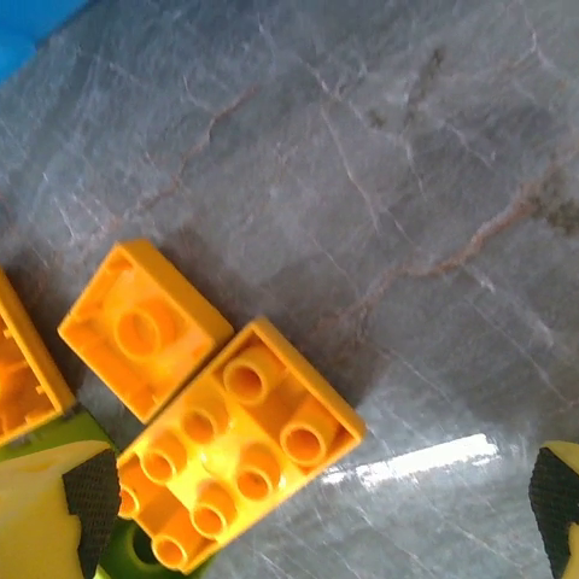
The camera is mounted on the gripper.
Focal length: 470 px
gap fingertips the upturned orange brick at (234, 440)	0.02 m
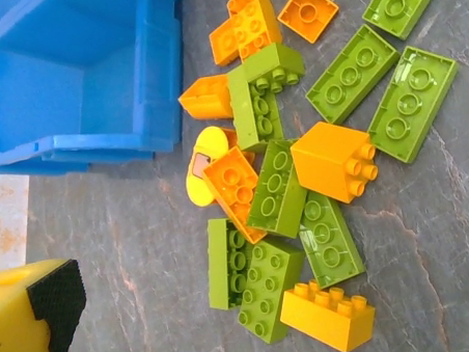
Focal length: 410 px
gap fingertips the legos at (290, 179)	0.17 m
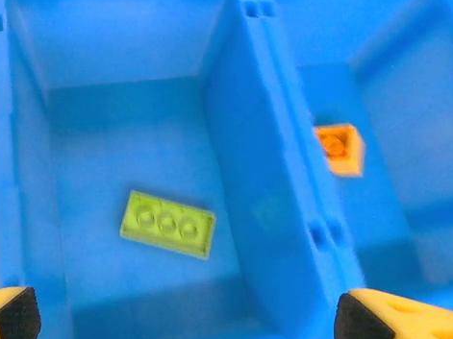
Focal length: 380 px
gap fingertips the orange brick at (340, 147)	0.25 m
